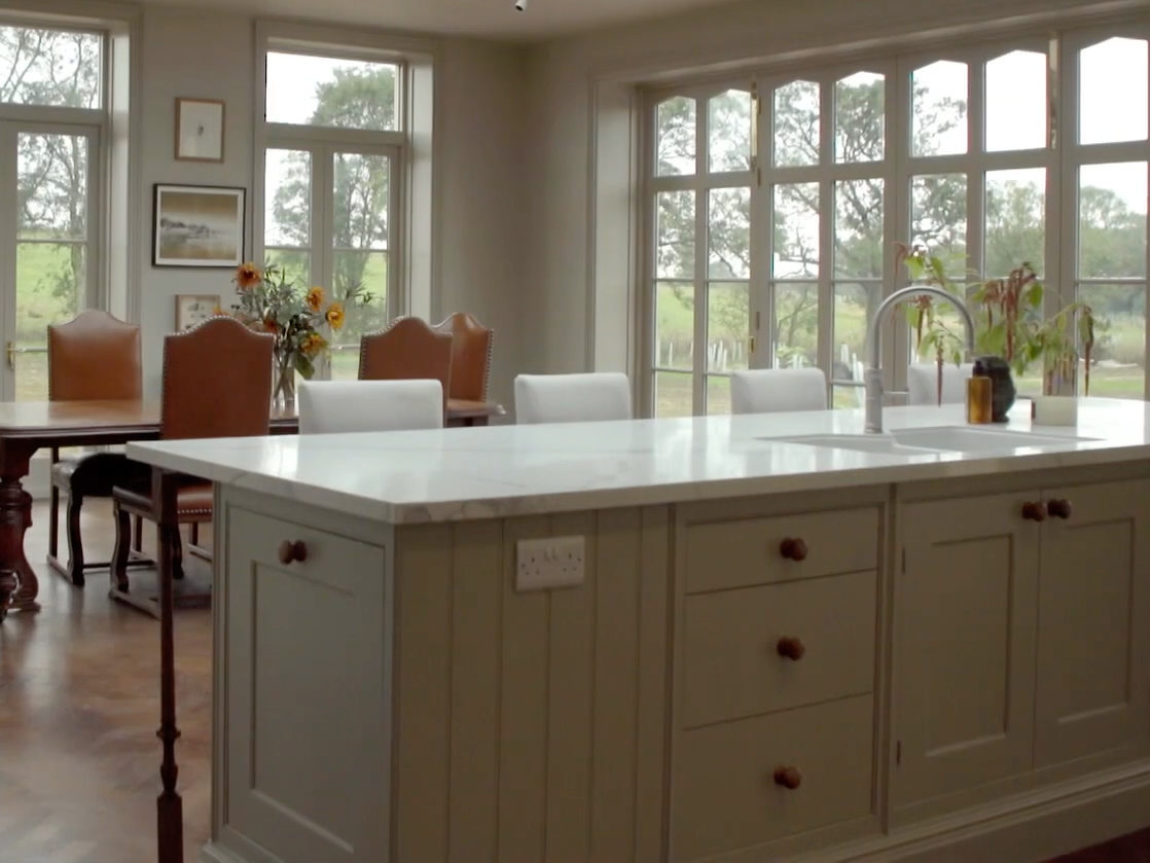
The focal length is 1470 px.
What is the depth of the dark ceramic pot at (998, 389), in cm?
424.6
